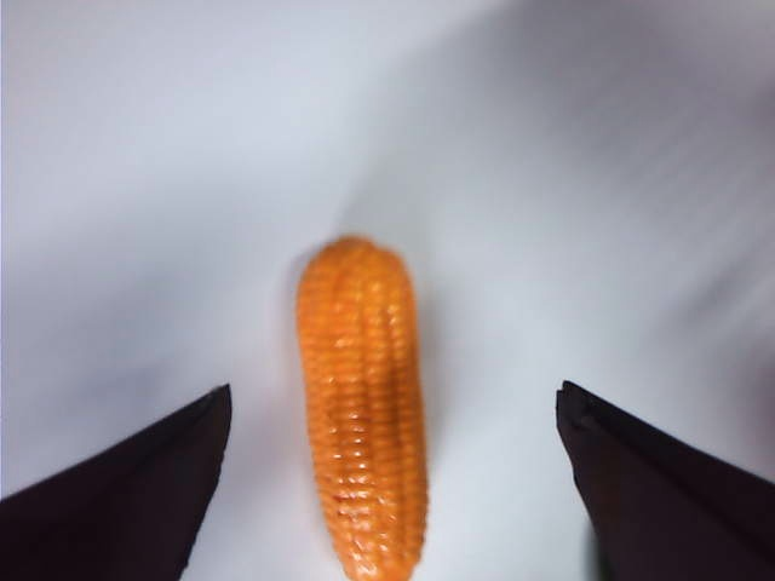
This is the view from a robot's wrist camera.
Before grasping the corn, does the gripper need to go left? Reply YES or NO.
YES
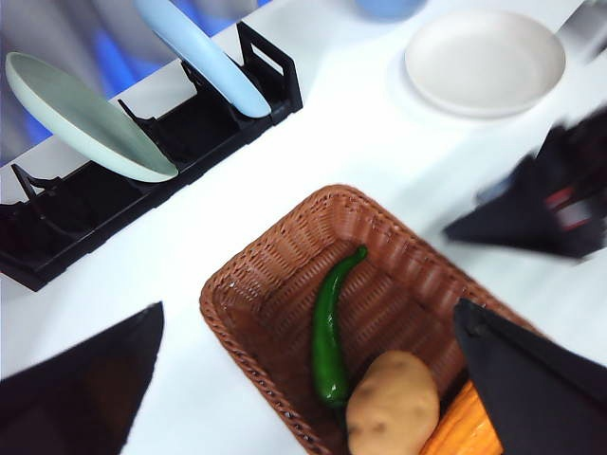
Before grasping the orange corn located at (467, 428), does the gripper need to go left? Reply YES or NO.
NO
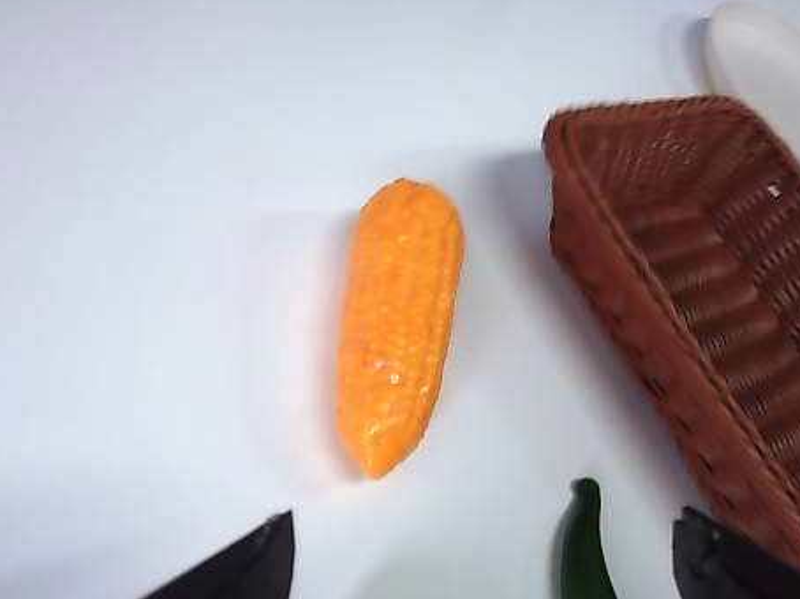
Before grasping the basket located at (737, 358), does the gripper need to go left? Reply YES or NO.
NO
